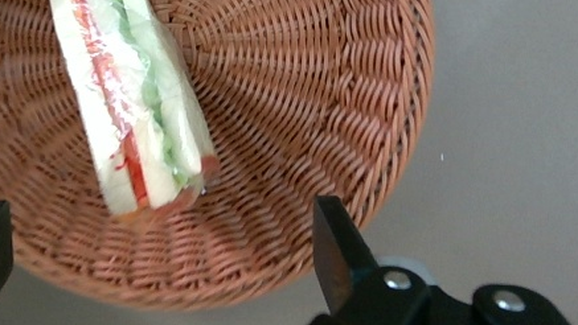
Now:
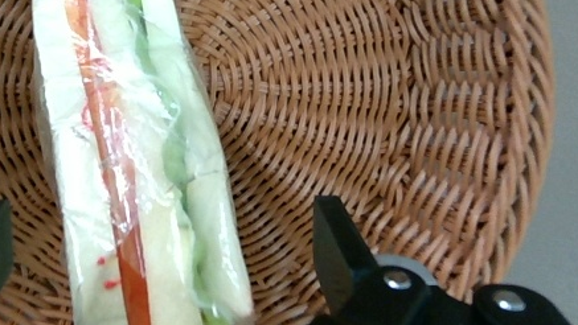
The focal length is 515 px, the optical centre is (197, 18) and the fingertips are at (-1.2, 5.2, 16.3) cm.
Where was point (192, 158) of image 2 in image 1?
[160, 90]
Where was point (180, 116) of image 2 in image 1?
[150, 67]
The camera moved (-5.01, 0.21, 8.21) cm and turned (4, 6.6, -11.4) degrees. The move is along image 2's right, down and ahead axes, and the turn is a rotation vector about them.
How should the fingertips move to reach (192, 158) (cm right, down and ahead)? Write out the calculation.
In image 1: (160, 90)
Lens distortion: small
Corrected for the turn = (160, 90) rotated by (-4, -6.6, 11.4) degrees = (82, 113)
Disparity in x = 82 - 192 = -110 px
Pixels from centre = 82 - 197 = -115 px
Depth = (focal length · move right - pixels from centre · move ahead) / disparity = (515 · (-5.01) - (-115) · 8.21) / (-110) = (-2580.15 - (-944.15)) / (-110) = -1636 / (-110) = 14.9 cm
Right of the camera = (x - centre x) · depth / focal length = (192 - 197) · 14.9 / 515 = -0.1 cm
Down from the camera = (y - centre y) · depth / focal length = (158 - 18) · 14.9 / 515 = 4.1 cm
Offset = (right, down, depth) - fingertips = (-0.1, 4.1, 14.9) - (-1.2, 5.2, 16.3) = (1.1, -1.1, -1.4) cm
Would the fingertips close on that exact spot? maybe
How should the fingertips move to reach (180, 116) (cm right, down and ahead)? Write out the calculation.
In image 1: (150, 67)
Lens distortion: small
Corrected for the turn = (150, 67) rotated by (-4, -6.6, 11.4) degrees = (76, 88)
Disparity in x = 76 - 180 = -104 px
Pixels from centre = 76 - 197 = -121 px
Depth = (focal length · move right - pixels from centre · move ahead) / disparity = (515 · (-5.01) - (-121) · 8.21) / (-104) = (-2580.15 - (-993.41)) / (-104) = -1586.74 / (-104) = 15.3 cm
Right of the camera = (x - centre x) · depth / focal length = (180 - 197) · 15.3 / 515 = -0.5 cm
Down from the camera = (y - centre y) · depth / focal length = (116 - 18) · 15.3 / 515 = 2.9 cm
Offset = (right, down, depth) - fingertips = (-0.5, 2.9, 15.3) - (-1.2, 5.2, 16.3) = (0.7, -2.3, -1.0) cm
Would the fingertips close on that exact spot? no
